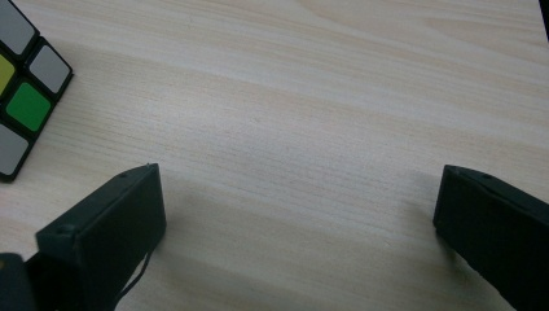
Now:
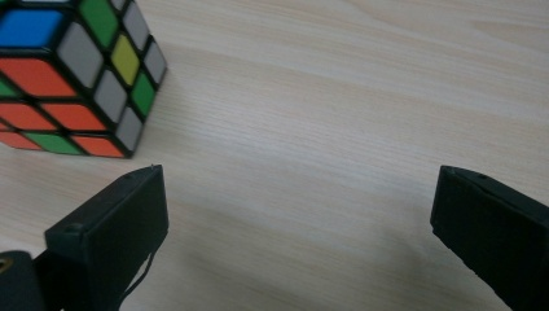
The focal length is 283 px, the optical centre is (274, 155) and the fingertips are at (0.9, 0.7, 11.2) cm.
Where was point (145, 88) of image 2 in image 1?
[33, 99]
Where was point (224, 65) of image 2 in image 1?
[140, 70]
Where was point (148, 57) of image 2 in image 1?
[35, 63]
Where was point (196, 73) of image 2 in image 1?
[106, 80]
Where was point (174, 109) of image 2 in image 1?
[73, 123]
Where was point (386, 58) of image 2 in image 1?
[325, 61]
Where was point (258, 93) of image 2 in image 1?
[173, 103]
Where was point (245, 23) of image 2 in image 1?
[171, 22]
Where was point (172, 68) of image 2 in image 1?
[80, 74]
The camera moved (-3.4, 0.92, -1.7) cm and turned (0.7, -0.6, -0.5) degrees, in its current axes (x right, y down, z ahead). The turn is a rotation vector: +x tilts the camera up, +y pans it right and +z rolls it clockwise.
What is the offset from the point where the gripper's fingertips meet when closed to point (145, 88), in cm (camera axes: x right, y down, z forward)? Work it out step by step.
Same point in image 1: (33, 99)
Lens distortion: small
Corrected for the turn = (33, 99) rotated by (-0.7, 0.6, 0.5) degrees = (39, 101)
Parallax in x = 39 - 145 = -106 px
Pixels from centre = 39 - 274 = -235 px
Depth = (focal length * move right - pixels from centre * move ahead) / parallax = (283 * (-3.4) - (-235) * (-1.7)) / (-106) = (-962.2 - 399.5) / (-106) = -1361.7 / (-106) = 12.8 cm
Right of the camera = (x - centre x) * depth / focal length = (145 - 274) * 12.8 / 283 = -5.8 cm
Down from the camera = (y - centre y) * depth / focal length = (88 - 155) * 12.8 / 283 = -3.0 cm
From the fingertips = (right, down, depth) - fingertips = (-5.8, -3.0, 12.8) - (0.9, 0.7, 11.2) = (-6.7, -3.7, 1.6) cm
Is that point where the fingertips would close? no
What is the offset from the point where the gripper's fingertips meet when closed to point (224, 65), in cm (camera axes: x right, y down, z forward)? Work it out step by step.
Same point in image 1: (140, 70)
Lens distortion: small
Corrected for the turn = (140, 70) rotated by (-0.7, 0.6, 0.5) degrees = (145, 73)
Parallax in x = 145 - 224 = -79 px
Pixels from centre = 145 - 274 = -129 px
Depth = (focal length * move right - pixels from centre * move ahead) / parallax = (283 * (-3.4) - (-129) * (-1.7)) / (-79) = (-962.2 - 219.3) / (-79) = -1181.5 / (-79) = 15.0 cm
Right of the camera = (x - centre x) * depth / focal length = (224 - 274) * 15.0 / 283 = -2.7 cm
Down from the camera = (y - centre y) * depth / focal length = (65 - 155) * 15.0 / 283 = -4.8 cm
From the fingertips = (right, down, depth) - fingertips = (-2.7, -4.8, 15.0) - (0.9, 0.7, 11.2) = (-3.6, -5.5, 3.8) cm
Is that point where the fingertips would close? no
